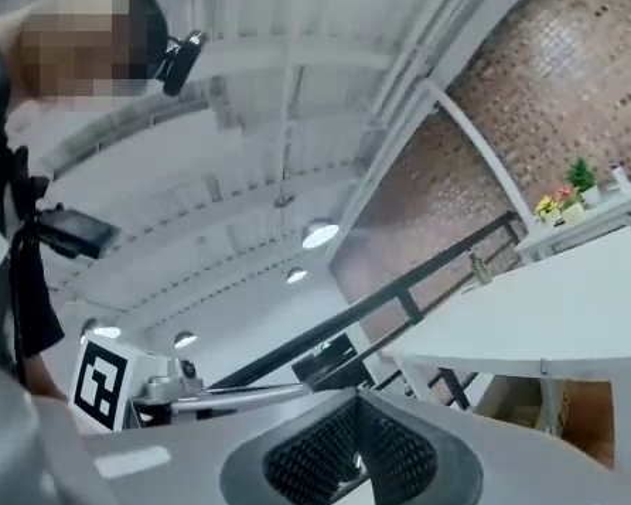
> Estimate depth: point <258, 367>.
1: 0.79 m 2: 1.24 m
1
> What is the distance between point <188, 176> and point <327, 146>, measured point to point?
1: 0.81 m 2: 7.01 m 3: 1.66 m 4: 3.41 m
3
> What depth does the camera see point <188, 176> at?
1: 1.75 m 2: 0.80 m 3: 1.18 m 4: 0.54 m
1
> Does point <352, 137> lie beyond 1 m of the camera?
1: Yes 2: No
1
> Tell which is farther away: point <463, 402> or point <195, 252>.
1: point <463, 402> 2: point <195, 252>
2
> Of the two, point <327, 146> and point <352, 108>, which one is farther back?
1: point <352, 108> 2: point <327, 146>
2
